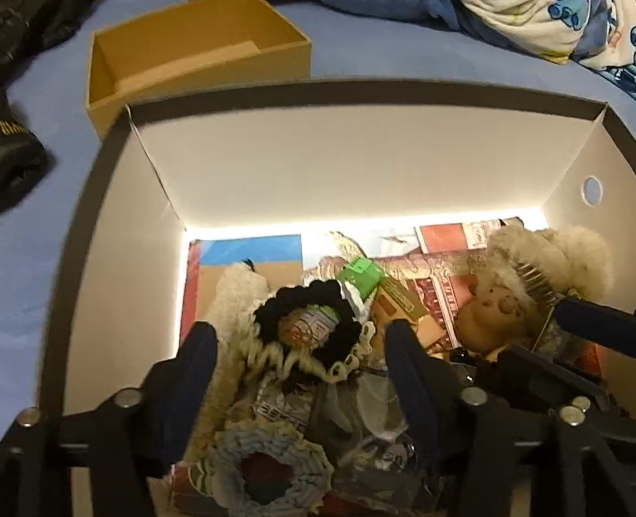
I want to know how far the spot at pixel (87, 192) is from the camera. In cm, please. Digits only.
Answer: 12.7
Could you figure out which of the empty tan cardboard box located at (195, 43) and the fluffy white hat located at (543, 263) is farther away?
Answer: empty tan cardboard box
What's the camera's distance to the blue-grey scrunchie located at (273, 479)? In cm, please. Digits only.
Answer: 15.3
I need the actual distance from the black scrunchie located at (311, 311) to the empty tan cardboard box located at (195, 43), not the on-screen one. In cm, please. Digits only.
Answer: 36.2
